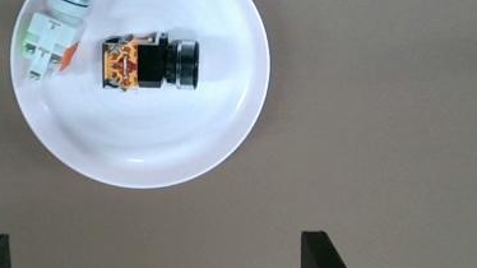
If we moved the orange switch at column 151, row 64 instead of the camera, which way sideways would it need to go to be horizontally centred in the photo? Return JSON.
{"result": "right"}
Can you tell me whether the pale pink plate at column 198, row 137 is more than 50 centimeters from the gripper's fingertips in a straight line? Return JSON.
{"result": false}
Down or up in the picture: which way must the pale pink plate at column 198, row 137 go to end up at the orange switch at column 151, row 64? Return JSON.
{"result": "up"}
